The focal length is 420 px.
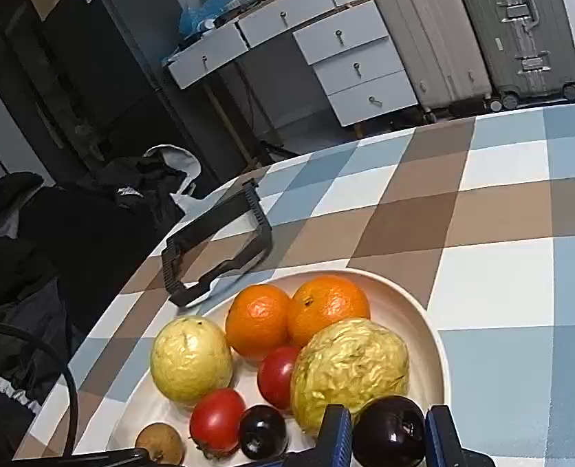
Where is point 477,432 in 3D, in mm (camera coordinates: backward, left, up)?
(-136, -71, -75)

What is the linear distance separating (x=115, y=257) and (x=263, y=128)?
172.2 centimetres

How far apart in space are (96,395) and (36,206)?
605mm

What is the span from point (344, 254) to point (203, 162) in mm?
1849

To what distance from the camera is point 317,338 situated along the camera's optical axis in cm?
15.7

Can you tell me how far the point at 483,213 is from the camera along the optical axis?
0.803 feet

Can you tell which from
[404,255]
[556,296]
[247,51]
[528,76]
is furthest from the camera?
[247,51]

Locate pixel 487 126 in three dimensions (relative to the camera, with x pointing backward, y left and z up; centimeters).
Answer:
(-34.4, -17.4, 10.4)

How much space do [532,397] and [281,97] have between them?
2275mm

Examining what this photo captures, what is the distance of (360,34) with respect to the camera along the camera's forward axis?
1476 millimetres

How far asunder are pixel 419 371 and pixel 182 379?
0.395 feet

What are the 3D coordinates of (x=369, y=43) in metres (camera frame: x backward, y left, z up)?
(-1.488, -0.268, 0.738)

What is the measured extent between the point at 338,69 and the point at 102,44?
118.7cm

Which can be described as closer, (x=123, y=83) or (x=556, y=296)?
(x=556, y=296)

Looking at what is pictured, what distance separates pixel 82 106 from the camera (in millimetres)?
2308

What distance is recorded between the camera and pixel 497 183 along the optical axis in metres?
0.264

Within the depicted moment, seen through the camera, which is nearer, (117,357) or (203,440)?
(203,440)

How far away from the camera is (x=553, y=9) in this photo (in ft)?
3.617

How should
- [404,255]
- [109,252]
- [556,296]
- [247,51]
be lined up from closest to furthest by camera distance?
[556,296] → [404,255] → [109,252] → [247,51]

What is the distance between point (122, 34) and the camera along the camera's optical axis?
175.7 centimetres

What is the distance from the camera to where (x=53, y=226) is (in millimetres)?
729

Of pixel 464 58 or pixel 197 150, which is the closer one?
pixel 464 58

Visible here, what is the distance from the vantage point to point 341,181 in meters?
0.393
